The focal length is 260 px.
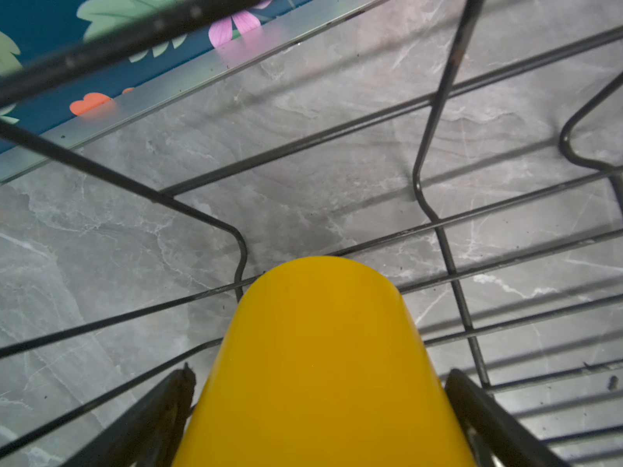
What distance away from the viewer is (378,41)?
0.162 metres

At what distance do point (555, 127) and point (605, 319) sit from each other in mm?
99

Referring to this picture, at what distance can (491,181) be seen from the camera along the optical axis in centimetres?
14.5

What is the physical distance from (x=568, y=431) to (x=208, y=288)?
213 millimetres

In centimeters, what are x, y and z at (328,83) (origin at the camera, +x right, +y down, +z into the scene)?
(1.1, -8.8, 16.5)

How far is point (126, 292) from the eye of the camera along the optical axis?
0.179m

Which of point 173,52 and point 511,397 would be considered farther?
point 173,52

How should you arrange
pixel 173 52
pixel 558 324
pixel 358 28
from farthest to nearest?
pixel 173 52 > pixel 358 28 > pixel 558 324

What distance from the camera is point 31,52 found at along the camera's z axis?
166 millimetres

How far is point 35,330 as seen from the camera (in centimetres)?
18.9

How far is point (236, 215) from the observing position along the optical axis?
0.556 ft

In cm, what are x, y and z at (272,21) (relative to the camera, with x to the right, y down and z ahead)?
(-2.8, -14.4, 19.2)

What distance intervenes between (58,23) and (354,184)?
0.194 meters

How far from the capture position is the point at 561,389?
0.133 metres

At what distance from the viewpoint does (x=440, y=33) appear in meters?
0.156

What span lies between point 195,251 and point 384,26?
0.178m

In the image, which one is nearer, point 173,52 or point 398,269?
point 398,269

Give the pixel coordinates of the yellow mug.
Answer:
(323, 363)
